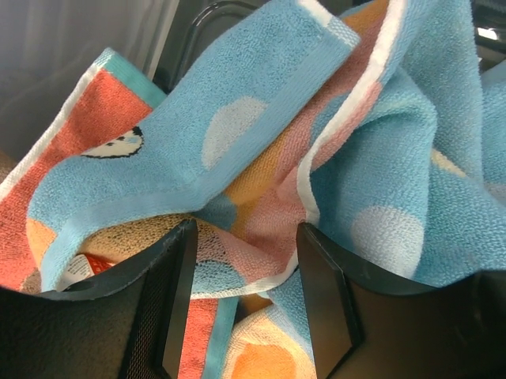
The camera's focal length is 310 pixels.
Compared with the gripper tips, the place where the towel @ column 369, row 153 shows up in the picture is higher.
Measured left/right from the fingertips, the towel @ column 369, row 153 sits 0.048 m right.
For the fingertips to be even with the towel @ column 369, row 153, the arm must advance 0.006 m.
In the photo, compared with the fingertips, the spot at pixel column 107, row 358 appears lower.
